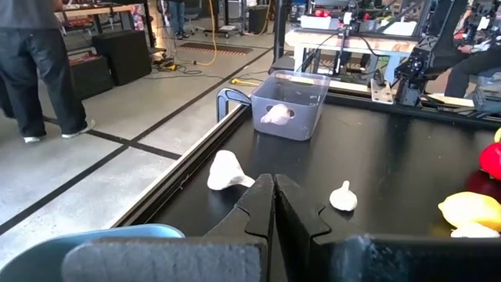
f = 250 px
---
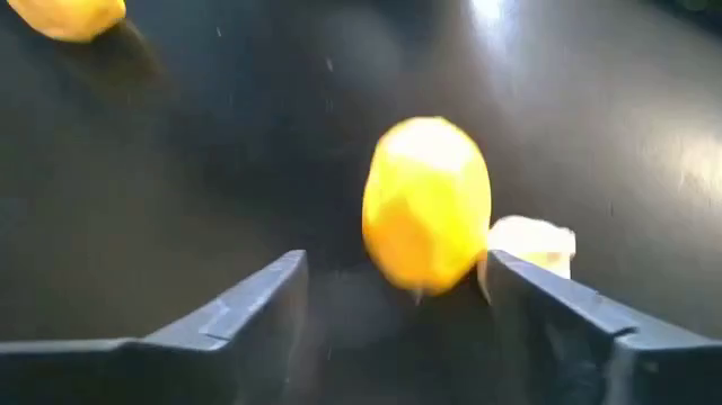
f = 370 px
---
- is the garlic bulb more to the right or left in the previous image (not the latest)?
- Right
